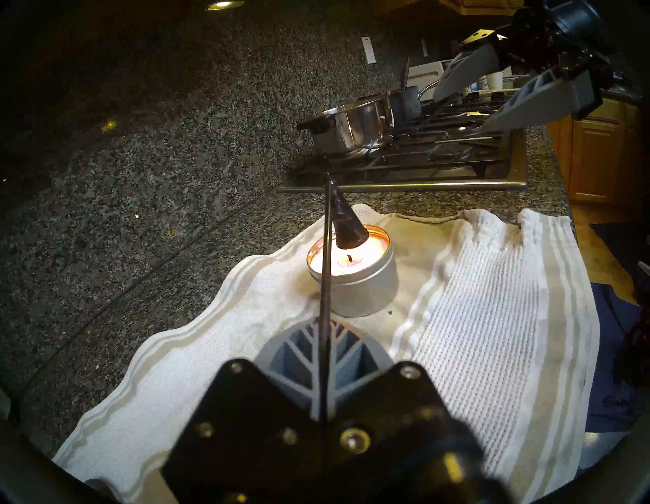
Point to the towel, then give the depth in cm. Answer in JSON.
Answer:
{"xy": [492, 299], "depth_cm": 18.9}

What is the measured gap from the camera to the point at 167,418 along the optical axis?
0.184 m

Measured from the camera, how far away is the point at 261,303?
27.5cm

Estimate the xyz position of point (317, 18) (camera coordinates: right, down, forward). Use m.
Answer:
(-0.022, -0.768, 0.687)

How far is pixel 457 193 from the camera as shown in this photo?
350 millimetres

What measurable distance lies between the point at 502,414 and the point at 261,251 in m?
0.352

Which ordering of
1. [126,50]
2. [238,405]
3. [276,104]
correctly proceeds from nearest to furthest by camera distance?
[238,405], [126,50], [276,104]

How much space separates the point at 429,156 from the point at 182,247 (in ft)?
1.744

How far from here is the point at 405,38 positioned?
1168 millimetres

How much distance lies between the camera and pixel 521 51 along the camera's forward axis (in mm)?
168

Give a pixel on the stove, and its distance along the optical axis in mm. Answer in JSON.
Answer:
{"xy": [421, 168], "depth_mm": 433}

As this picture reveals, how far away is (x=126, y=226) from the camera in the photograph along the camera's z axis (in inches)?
16.37

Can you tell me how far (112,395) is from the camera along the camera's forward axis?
218 millimetres

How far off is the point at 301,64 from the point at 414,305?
0.777m

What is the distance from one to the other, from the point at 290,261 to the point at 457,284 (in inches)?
7.91

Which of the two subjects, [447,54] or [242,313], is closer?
[242,313]

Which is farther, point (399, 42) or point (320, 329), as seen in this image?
point (399, 42)

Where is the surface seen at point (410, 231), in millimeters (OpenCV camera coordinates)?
(107, -27, 301)

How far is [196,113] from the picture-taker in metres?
0.480
